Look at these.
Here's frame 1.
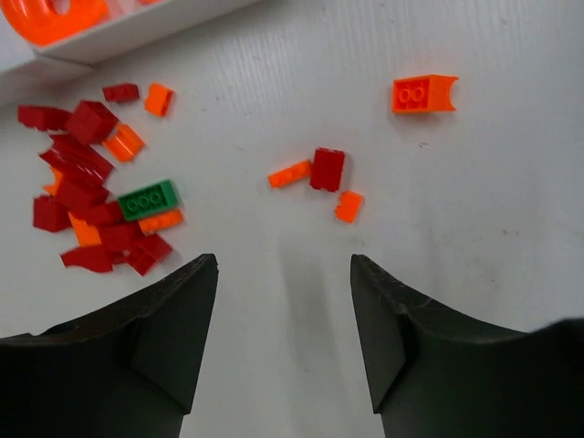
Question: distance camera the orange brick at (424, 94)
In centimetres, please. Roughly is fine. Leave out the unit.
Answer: 16

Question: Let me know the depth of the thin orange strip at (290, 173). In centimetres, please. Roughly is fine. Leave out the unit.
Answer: 19

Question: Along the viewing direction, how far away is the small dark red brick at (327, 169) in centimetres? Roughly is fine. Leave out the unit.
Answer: 18

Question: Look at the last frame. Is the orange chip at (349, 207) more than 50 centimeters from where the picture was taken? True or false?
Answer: False.

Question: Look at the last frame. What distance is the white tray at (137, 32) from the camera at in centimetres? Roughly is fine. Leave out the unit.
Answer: 17

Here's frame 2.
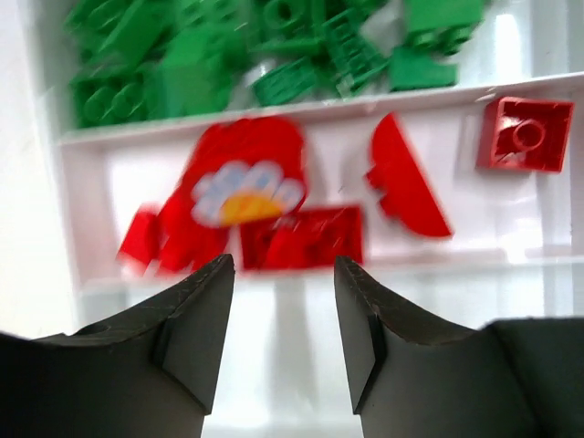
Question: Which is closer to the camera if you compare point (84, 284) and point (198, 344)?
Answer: point (198, 344)

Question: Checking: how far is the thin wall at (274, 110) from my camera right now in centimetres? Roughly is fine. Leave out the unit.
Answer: 17

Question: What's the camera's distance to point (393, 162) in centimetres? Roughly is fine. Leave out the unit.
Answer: 16

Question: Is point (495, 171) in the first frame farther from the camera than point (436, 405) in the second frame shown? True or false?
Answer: True.

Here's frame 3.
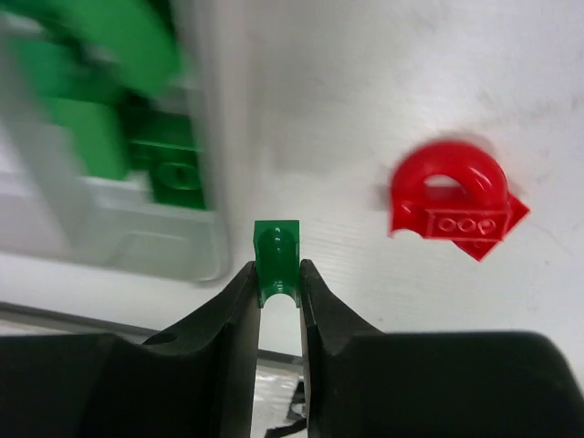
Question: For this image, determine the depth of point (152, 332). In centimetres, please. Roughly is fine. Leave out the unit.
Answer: 30

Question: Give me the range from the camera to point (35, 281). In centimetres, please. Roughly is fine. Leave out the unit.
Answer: 27

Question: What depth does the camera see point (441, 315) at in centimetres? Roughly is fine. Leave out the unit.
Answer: 24

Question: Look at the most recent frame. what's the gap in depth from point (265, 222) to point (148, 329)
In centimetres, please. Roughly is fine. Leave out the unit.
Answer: 17

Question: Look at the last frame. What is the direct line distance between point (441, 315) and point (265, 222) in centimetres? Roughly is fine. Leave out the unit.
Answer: 16

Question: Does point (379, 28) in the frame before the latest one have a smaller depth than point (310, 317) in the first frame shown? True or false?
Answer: True.

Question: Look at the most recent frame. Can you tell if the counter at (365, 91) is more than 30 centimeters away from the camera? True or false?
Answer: False.

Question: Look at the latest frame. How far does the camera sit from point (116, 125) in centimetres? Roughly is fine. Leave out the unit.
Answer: 12

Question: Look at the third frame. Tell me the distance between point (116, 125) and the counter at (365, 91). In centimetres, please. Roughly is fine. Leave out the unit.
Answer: 9

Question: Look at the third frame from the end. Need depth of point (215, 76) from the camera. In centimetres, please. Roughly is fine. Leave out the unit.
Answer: 19

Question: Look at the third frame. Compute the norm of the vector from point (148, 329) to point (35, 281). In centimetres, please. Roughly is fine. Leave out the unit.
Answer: 9

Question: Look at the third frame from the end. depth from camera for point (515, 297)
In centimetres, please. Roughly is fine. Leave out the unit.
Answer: 20

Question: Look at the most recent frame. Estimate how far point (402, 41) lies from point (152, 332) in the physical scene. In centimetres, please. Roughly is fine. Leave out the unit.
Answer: 28

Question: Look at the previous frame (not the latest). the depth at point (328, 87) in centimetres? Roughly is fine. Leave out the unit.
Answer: 17

